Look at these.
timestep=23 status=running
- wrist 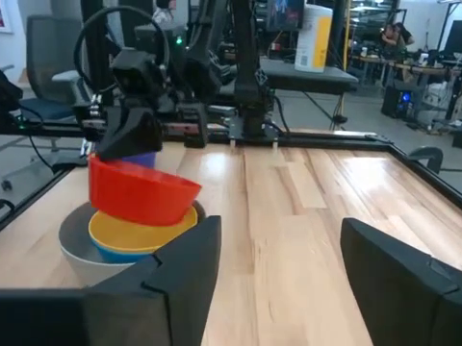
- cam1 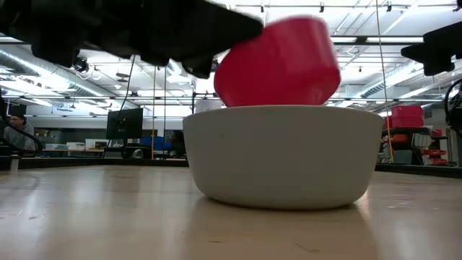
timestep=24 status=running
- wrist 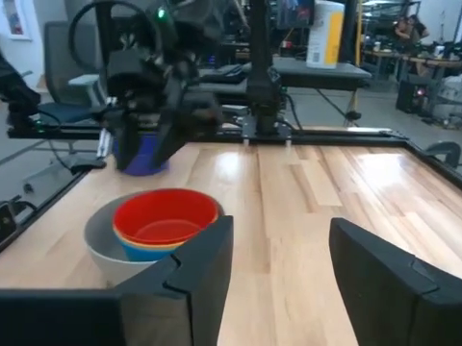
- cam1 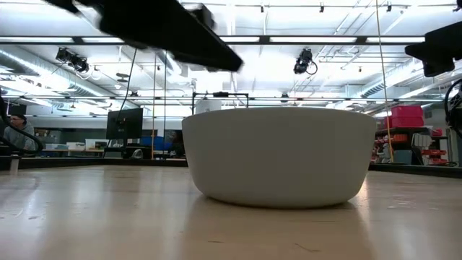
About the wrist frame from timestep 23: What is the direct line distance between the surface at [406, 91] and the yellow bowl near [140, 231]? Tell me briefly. It comes to 488 centimeters.
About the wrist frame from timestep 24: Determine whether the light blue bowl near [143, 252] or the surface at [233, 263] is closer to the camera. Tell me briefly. The light blue bowl near [143, 252].
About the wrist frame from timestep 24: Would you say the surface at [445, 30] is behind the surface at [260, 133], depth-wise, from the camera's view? Yes.
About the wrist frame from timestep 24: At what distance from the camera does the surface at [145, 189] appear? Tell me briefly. 57 centimeters or so.
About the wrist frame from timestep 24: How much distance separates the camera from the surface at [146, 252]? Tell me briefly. 32 centimeters or so.
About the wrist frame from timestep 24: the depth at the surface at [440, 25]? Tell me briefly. Looks like 398 centimeters.
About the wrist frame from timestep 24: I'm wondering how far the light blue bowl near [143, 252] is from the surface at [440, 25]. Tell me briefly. About 512 centimeters, straight-line.
